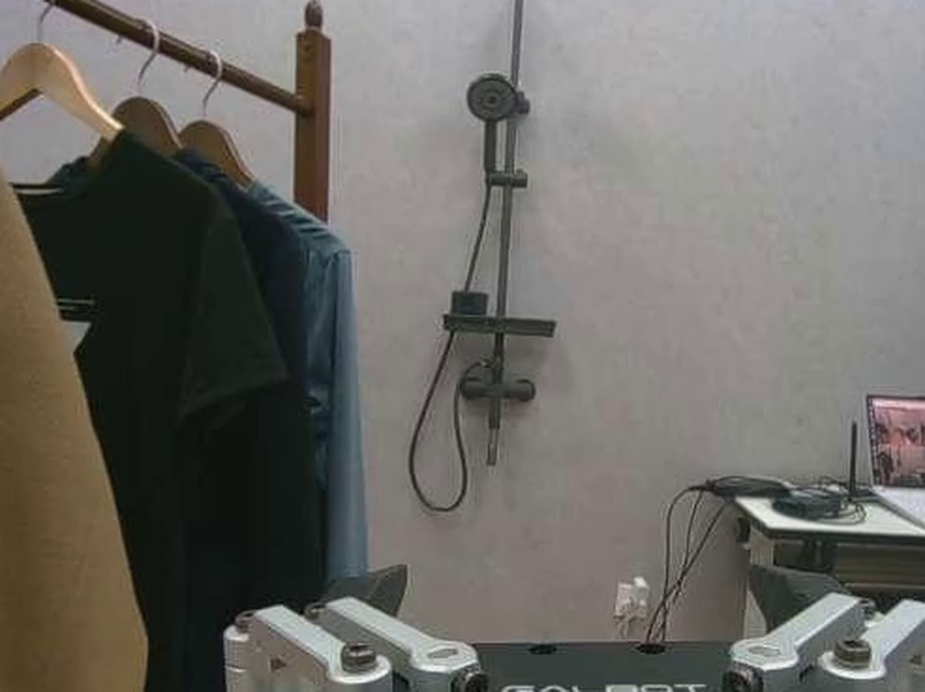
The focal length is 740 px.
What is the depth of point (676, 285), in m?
1.922
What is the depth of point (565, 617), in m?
2.005
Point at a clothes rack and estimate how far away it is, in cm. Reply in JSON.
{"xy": [306, 100], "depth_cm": 105.8}
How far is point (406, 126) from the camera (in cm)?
187.3
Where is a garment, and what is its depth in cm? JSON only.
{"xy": [336, 419], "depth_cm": 83.2}
